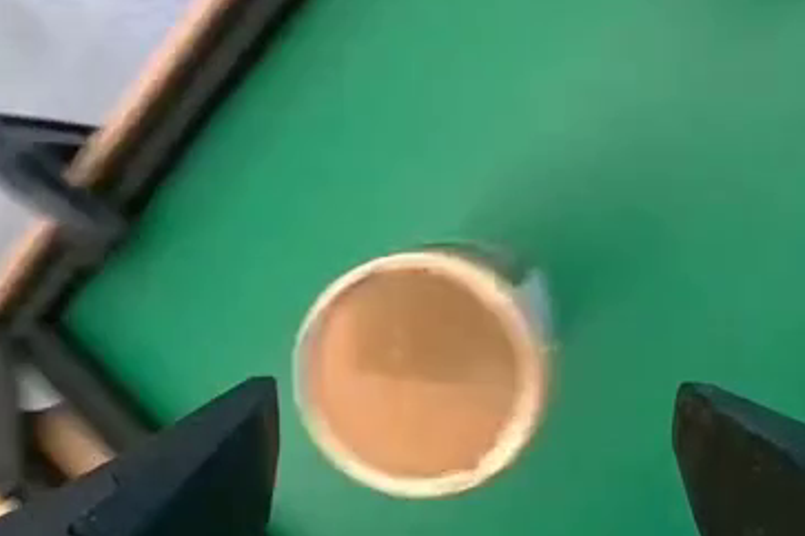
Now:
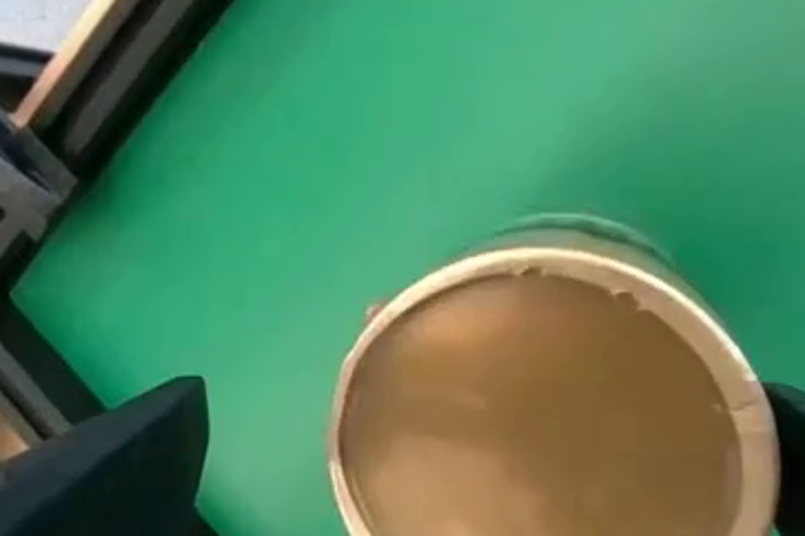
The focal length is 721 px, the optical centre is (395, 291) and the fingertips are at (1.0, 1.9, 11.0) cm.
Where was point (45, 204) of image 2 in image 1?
[99, 241]
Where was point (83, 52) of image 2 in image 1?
[129, 123]
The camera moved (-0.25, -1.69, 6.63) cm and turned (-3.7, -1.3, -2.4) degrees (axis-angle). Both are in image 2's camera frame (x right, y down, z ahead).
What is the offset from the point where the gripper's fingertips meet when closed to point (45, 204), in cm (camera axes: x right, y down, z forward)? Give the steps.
Match in image 1: (99, 241)
Lens distortion: small
Corrected for the turn = (99, 241) rotated by (3.7, 1.3, 2.4) degrees = (119, 183)
Parallax in x = 119 - 45 = 74 px
Pixels from centre = 119 - 395 = -276 px
Depth = (focal length * move right - pixels from centre * move ahead) / parallax = (721 * (-0.25) - (-276) * 6.63) / 74 = (-180.25 - (-1829.88)) / 74 = 1649.63 / 74 = 22.3 cm
Right of the camera = (x - centre x) * depth / focal length = (45 - 395) * 22.3 / 721 = -10.8 cm
Down from the camera = (y - centre y) * depth / focal length = (204 - 291) * 22.3 / 721 = -2.7 cm
Offset = (right, down, depth) - fingertips = (-10.8, -2.7, 22.3) - (1.0, 1.9, 11.0) = (-11.8, -4.6, 11.3) cm
Between the fingers? no
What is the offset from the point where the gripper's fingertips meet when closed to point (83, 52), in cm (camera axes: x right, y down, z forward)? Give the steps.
Match in image 1: (129, 123)
Lens distortion: small
Corrected for the turn = (129, 123) rotated by (3.7, 1.3, 2.4) degrees = (151, 64)
Parallax in x = 151 - 83 = 68 px
Pixels from centre = 151 - 395 = -244 px
Depth = (focal length * move right - pixels from centre * move ahead) / parallax = (721 * (-0.25) - (-244) * 6.63) / 68 = (-180.25 - (-1617.72)) / 68 = 1437.47 / 68 = 21.1 cm
Right of the camera = (x - centre x) * depth / focal length = (83 - 395) * 21.1 / 721 = -9.1 cm
Down from the camera = (y - centre y) * depth / focal length = (52 - 291) * 21.1 / 721 = -7.0 cm
Offset = (right, down, depth) - fingertips = (-9.1, -7.0, 21.1) - (1.0, 1.9, 11.0) = (-10.1, -8.9, 10.1) cm
Between the fingers? no
